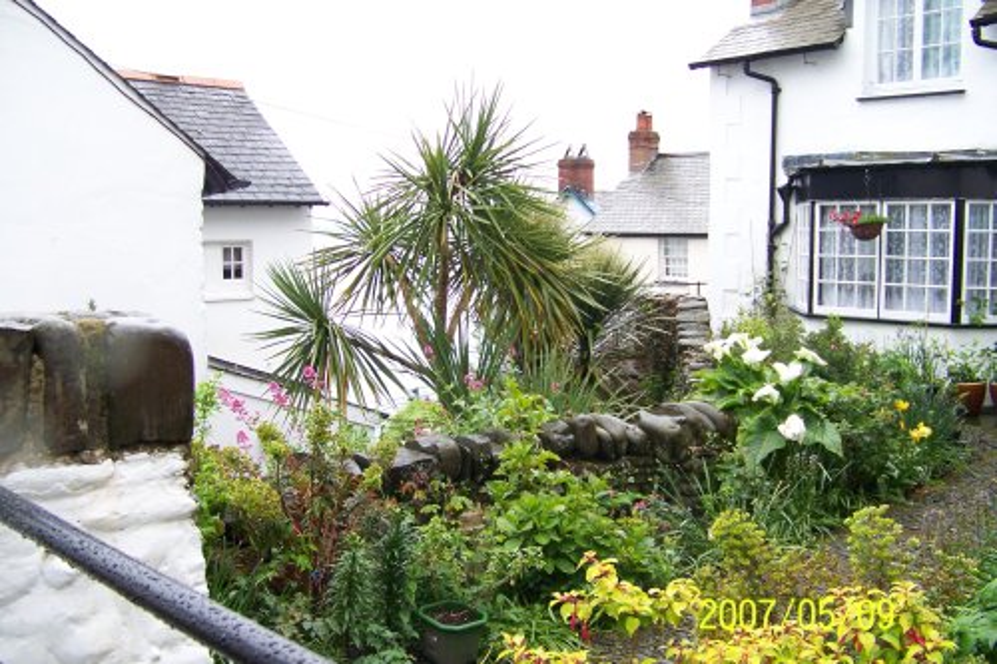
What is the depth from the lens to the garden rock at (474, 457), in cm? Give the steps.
Opposite edges: (476, 434), (476, 481)
Real size across the line of sight ≈ 27.0 cm
Size in pixels = 481 - 434 = 47 px
Focal length ≈ 1060 px
Distance from the camera = focal length * real size / size in pixels = 1060 * 27.0 / 47 = 608.9 cm
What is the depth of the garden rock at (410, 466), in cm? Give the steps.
Opposite edges: (387, 470), (437, 470)
Real size across the line of sight ≈ 26.8 cm
Size in pixels = 437 - 387 = 50 px
Distance from the camera = focal length * real size / size in pixels = 1060 * 26.8 / 50 = 568.2 cm
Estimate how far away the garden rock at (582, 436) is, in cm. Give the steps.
Opposite edges: (580, 415), (590, 458)
Real size across the line of sight ≈ 28.3 cm
Size in pixels = sqrt((590 - 580)^2 + (458 - 415)^2) = 44 px
Distance from the camera = focal length * real size / size in pixels = 1060 * 28.3 / 44 = 681.8 cm
